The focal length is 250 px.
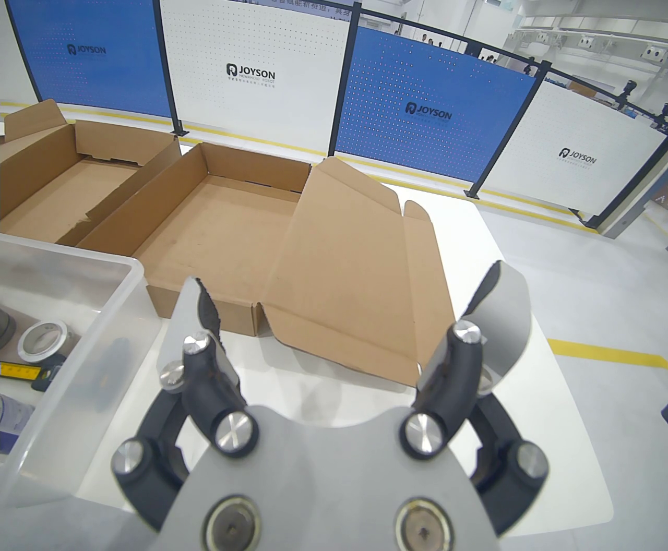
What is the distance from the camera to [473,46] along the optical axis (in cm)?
177.4

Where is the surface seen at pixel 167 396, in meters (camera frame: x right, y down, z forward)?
(-0.053, 0.042, 0.077)

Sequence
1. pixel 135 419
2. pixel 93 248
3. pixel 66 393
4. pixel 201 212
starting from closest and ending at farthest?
pixel 66 393, pixel 135 419, pixel 93 248, pixel 201 212

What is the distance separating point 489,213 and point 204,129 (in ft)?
9.218

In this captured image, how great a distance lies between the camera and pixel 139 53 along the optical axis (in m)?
1.912

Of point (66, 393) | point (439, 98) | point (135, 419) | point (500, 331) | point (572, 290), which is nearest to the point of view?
point (500, 331)

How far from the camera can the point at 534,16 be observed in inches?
88.90

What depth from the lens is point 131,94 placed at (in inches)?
84.96

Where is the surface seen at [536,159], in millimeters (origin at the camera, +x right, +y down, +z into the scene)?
(1878, -959, 2188)

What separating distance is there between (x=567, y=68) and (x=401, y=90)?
205.1 centimetres

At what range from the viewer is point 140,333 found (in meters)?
0.237

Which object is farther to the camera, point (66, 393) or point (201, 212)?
point (201, 212)

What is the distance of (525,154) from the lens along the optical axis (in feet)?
7.122

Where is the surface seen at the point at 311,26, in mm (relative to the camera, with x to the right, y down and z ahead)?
(-146, -1744, 1742)

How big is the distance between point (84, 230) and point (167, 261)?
10.0cm

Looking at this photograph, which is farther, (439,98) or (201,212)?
(439,98)

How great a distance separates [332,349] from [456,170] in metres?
2.646

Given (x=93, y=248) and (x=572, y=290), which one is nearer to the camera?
(x=93, y=248)

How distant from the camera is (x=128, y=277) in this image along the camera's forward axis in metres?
0.208

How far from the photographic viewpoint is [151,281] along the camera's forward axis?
243mm

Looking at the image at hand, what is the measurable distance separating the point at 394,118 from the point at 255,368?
7.827ft

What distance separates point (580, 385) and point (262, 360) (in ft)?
5.728

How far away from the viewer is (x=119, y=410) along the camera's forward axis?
220 millimetres
